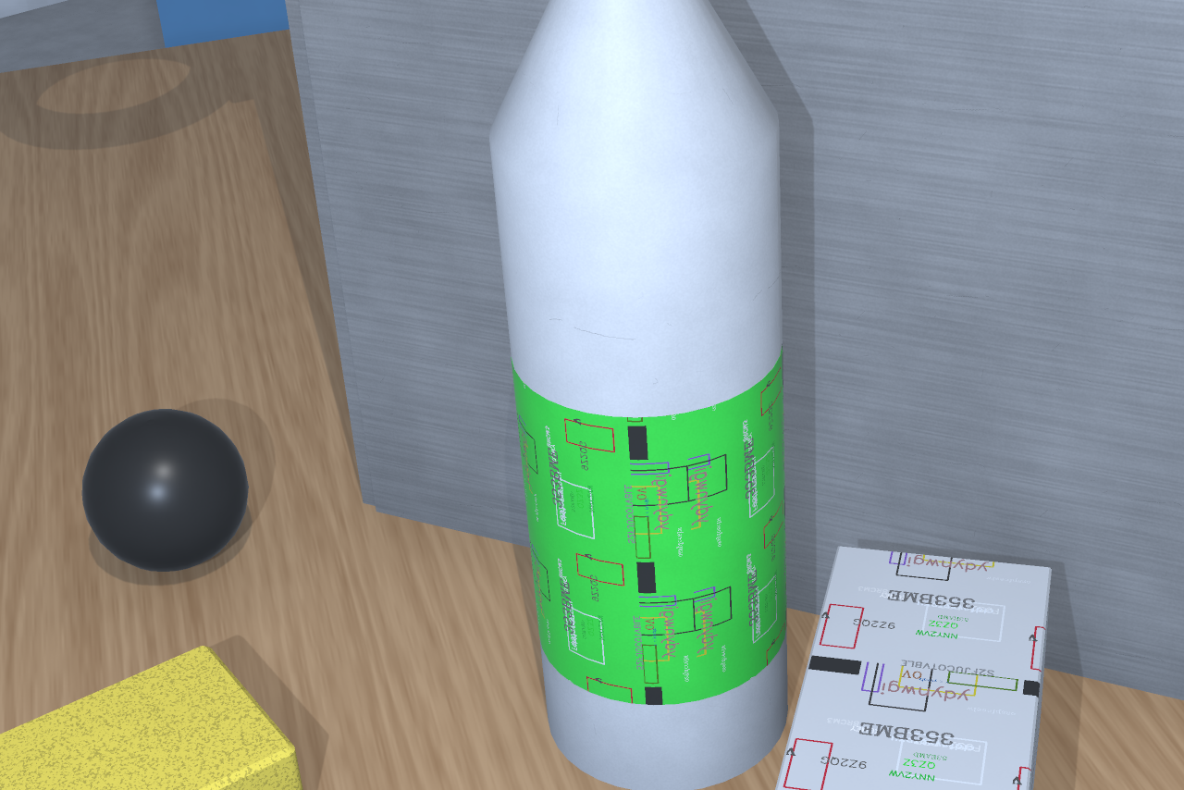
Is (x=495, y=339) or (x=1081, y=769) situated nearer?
(x=1081, y=769)

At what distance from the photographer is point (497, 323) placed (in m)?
0.746

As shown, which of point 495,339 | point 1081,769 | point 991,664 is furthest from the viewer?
point 495,339

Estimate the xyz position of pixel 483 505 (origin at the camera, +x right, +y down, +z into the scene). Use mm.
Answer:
(-45, 46, 799)

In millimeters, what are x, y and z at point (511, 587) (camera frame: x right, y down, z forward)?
(-32, 78, 777)

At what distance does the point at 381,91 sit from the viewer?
0.713 m

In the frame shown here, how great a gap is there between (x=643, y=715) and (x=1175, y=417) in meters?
0.203

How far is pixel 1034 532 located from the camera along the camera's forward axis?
0.686 metres

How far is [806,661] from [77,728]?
26.5cm

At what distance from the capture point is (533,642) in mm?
747

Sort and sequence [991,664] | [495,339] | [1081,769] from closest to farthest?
[991,664], [1081,769], [495,339]

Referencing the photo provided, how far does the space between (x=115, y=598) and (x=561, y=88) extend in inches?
13.55

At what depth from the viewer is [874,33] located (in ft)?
2.020

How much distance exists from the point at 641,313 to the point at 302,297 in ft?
1.502

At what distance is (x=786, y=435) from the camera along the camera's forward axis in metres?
0.712

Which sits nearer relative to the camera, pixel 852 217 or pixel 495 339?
pixel 852 217

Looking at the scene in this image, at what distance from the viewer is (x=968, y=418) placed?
0.674m

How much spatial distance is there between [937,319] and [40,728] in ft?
1.110

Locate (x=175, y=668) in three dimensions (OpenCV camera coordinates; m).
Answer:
(-0.148, 0.097, 0.688)

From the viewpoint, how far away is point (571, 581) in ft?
2.091

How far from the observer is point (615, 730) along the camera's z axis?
662mm

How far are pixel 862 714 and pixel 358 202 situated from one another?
28.6 centimetres
